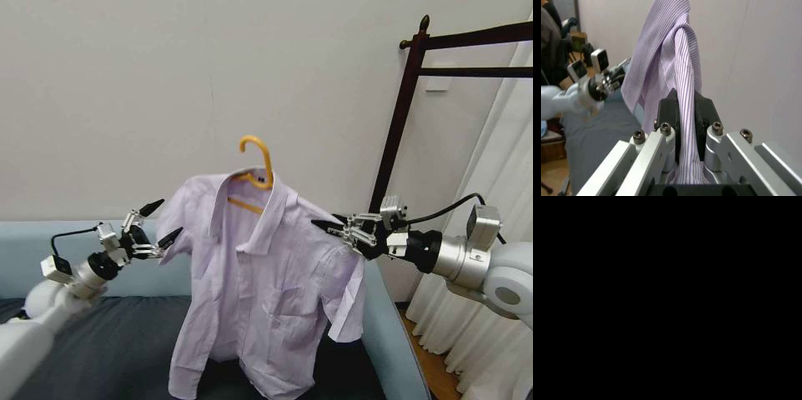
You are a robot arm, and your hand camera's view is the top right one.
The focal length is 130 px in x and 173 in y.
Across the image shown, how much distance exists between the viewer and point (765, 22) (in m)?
0.57

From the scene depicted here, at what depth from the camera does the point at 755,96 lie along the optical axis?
0.62 m

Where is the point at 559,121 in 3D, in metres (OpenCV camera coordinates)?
(-1.263, 0.188, 1.483)

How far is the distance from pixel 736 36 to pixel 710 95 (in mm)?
278

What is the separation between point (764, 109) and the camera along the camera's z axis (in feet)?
1.94

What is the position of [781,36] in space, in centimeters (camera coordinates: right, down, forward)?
(45.2, -19.1, 53.3)

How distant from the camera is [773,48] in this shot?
554mm

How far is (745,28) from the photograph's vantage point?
634 millimetres

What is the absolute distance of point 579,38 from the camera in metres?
3.71

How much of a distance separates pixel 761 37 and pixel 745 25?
85 millimetres

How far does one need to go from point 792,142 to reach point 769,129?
0.08 meters

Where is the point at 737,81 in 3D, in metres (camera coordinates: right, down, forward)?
(0.343, -0.068, 0.676)

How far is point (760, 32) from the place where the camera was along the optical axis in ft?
1.93

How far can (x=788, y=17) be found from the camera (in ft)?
1.69

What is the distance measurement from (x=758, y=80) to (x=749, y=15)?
0.23 meters

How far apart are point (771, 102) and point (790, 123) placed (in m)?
0.09

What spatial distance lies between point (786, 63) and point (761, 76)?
0.09 m

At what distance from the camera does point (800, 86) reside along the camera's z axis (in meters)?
0.50
